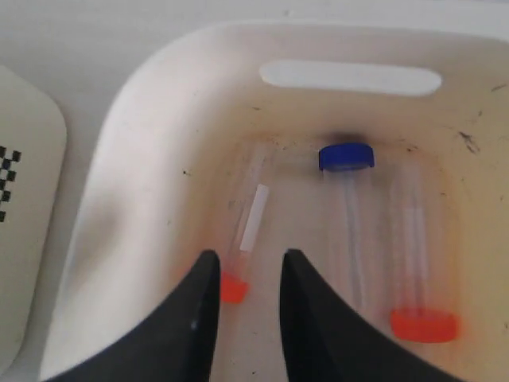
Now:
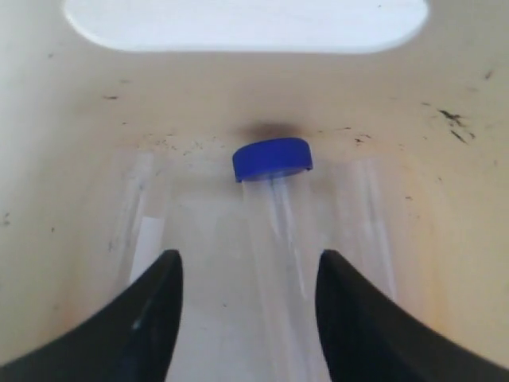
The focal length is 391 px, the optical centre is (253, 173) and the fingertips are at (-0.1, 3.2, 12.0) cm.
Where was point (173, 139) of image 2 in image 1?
[278, 138]
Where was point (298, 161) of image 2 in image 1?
[364, 161]
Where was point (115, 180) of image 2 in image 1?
[238, 162]
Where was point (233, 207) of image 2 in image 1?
[316, 188]
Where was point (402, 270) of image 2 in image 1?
[432, 246]
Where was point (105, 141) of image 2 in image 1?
[237, 134]
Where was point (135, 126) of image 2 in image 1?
[258, 126]
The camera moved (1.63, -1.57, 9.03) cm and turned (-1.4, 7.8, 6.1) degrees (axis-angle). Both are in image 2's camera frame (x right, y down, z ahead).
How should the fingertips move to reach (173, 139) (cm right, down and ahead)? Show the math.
In image 1: (278, 138)
Lens distortion: small
With the camera's turn undone = (278, 138) rotated by (1.4, -7.8, -6.1) degrees = (220, 129)
Shift in x = 220 - 173 = 47 px
Pixels from centre = 220 - 253 = -33 px
Depth = (focal length * move right - pixels from centre * move ahead) / shift = (391 * 1.63 - (-33) * 9.03) / 47 = (637.33 - (-297.99)) / 47 = 935.32 / 47 = 19.9 cm
Right of the camera = (x - centre x) * depth / focal length = (173 - 253) * 19.9 / 391 = -4.1 cm
Down from the camera = (y - centre y) * depth / focal length = (139 - 173) * 19.9 / 391 = -1.7 cm
Offset = (right, down, depth) - fingertips = (-4.1, -1.7, 19.9) - (-0.1, 3.2, 12.0) = (-4.0, -4.9, 7.9) cm
Is that point where the fingertips would close? no
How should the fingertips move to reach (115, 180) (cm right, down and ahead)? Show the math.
In image 1: (238, 162)
Lens distortion: small
With the camera's turn undone = (238, 162) rotated by (1.4, -7.8, -6.1) degrees = (183, 157)
Shift in x = 183 - 115 = 68 px
Pixels from centre = 183 - 253 = -70 px
Depth = (focal length * move right - pixels from centre * move ahead) / shift = (391 * 1.63 - (-70) * 9.03) / 68 = (637.33 - (-632.1)) / 68 = 1269.43 / 68 = 18.7 cm
Right of the camera = (x - centre x) * depth / focal length = (115 - 253) * 18.7 / 391 = -6.6 cm
Down from the camera = (y - centre y) * depth / focal length = (180 - 173) * 18.7 / 391 = 0.3 cm
Offset = (right, down, depth) - fingertips = (-6.6, 0.3, 18.7) - (-0.1, 3.2, 12.0) = (-6.5, -2.9, 6.7) cm
Is that point where the fingertips would close? no
